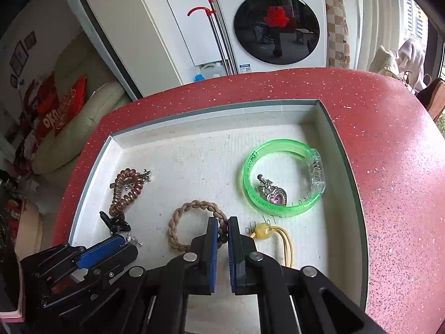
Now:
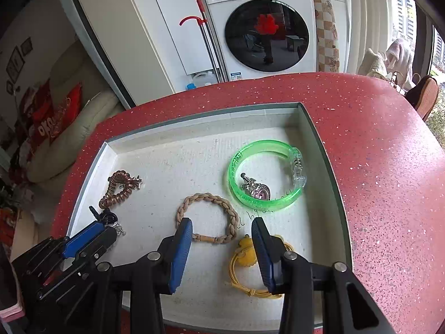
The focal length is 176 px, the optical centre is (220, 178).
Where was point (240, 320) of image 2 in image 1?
[251, 327]
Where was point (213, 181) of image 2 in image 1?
[226, 181]
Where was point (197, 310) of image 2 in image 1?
[207, 316]
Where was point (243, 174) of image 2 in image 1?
[260, 176]
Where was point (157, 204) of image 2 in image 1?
[166, 204]
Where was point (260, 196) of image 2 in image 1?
[275, 201]
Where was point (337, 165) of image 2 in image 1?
[354, 168]
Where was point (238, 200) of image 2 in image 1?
[252, 203]
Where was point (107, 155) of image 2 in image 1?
[112, 150]
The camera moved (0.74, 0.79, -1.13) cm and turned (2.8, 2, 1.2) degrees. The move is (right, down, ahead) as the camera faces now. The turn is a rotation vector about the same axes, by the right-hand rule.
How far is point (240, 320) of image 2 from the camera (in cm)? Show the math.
In image 1: (251, 327)
Lens distortion: too large to triangulate
Depth by eye ≈ 10.5 cm
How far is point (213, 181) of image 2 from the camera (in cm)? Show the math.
In image 1: (226, 181)
Lens distortion: small
Without the rotation = (226, 181) rotated by (-2.8, -2, -1.2) degrees = (220, 190)
Disparity in y = 190 - 181 = 9 px, too small to triangulate
Depth by eye ≈ 18.0 cm
